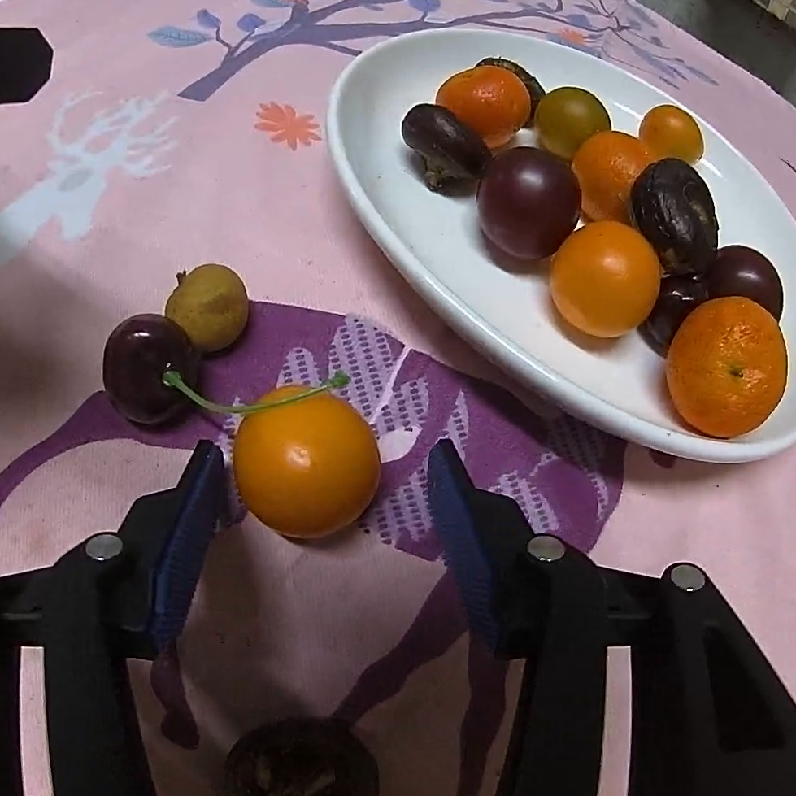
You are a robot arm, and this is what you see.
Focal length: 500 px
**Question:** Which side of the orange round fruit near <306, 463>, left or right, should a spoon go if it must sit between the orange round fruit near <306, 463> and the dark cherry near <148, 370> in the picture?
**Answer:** left

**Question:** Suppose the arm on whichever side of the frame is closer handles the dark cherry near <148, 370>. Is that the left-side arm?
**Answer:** yes

